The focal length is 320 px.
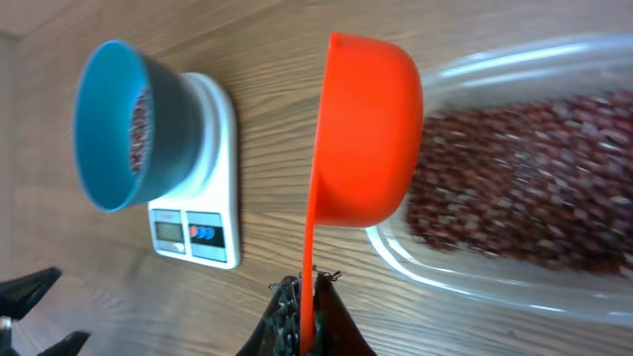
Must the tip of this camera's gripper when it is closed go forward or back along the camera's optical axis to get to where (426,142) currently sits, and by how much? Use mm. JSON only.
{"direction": "forward", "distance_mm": 115}

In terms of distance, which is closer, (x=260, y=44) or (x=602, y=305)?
(x=602, y=305)

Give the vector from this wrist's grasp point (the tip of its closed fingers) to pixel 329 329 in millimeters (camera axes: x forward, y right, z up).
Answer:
(-32, 3, 5)

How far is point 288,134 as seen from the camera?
31.6 centimetres

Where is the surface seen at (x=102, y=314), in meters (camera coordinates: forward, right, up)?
(0.545, -0.363, -0.237)

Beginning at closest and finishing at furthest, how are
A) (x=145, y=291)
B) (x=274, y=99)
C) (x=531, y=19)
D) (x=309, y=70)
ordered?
(x=531, y=19) → (x=309, y=70) → (x=274, y=99) → (x=145, y=291)

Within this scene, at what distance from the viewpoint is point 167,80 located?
0.294m

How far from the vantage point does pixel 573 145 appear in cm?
17.3

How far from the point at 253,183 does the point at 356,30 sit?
18.0 cm

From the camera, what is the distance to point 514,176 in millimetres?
187

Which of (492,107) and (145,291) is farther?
(145,291)

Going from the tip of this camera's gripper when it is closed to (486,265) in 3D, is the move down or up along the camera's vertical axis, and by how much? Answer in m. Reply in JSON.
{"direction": "down", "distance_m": 0.025}

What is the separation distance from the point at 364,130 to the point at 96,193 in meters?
0.351

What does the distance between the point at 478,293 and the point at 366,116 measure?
186 mm

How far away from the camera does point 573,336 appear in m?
0.191

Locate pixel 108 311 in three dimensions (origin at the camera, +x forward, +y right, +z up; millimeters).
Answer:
(531, -343, -225)

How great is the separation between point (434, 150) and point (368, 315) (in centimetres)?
14.9

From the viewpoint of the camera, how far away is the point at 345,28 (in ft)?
0.922

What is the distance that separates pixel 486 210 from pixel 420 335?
11.5 centimetres

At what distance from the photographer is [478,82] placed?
0.726ft

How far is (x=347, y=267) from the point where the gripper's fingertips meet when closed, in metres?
0.191

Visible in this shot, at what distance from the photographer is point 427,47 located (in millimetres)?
241

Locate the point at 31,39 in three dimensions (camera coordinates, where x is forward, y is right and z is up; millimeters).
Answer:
(766, -680, 331)

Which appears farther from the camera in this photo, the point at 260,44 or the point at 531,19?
the point at 260,44

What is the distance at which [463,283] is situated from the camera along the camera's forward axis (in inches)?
8.89

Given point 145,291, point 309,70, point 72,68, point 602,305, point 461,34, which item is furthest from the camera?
point 72,68

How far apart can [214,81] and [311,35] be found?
0.399ft
